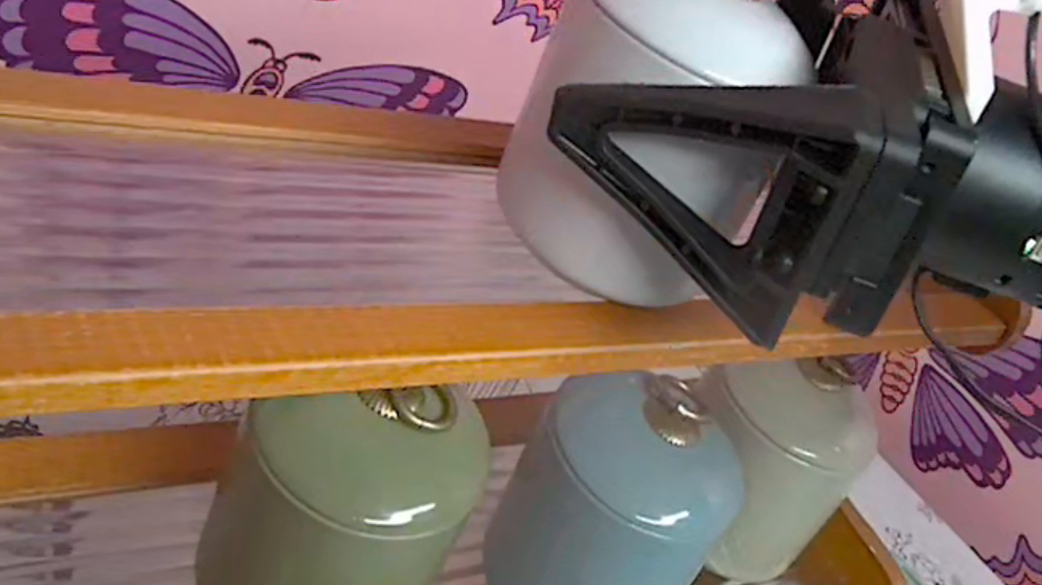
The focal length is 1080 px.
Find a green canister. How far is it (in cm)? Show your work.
Pixel: (354, 486)
Edges: (224, 478), (443, 559)
Size in the image = √((443 − 224)² + (559 − 478)²) = 233 px
Physical size ≈ 6.7 cm
Distance from the camera = focal length × physical size ÷ size in the image = 1080 × 6.7 ÷ 233 = 31.1 cm
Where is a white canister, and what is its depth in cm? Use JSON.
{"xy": [664, 16], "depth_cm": 28.3}
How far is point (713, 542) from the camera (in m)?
0.38
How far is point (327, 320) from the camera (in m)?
0.26
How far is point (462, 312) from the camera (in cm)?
28.6
